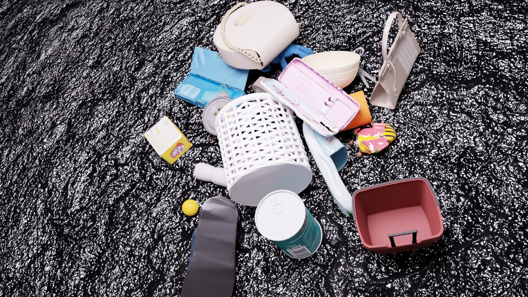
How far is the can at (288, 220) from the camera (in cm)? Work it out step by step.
Edge pixels: (263, 197), (312, 254)
True size ≈ 15.3 cm
Size in pixels = √((312 - 263)² + (254 - 197)²) = 75 px
Focal length ≈ 380 px
Distance from the camera = focal length × true size / size in pixels = 380 × 15.3 / 75 = 77.5 cm
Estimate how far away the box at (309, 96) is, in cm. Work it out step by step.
Edge pixels: (281, 72), (347, 125)
True size ≈ 18.5 cm
Size in pixels = √((347 - 281)² + (125 - 72)²) = 85 px
Distance from the camera = focal length × true size / size in pixels = 380 × 18.5 / 85 = 82.7 cm
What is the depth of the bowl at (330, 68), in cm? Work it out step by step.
Edge pixels: (301, 59), (360, 59)
True size ≈ 14.8 cm
Size in pixels = 360 - 301 = 59 px
Distance from the camera = focal length × true size / size in pixels = 380 × 14.8 / 59 = 95.3 cm
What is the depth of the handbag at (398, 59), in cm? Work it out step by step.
Edge pixels: (400, 12), (381, 107)
True size ≈ 21.6 cm
Size in pixels = √((400 - 381)² + (107 - 12)²) = 97 px
Distance from the camera = focal length × true size / size in pixels = 380 × 21.6 / 97 = 84.6 cm
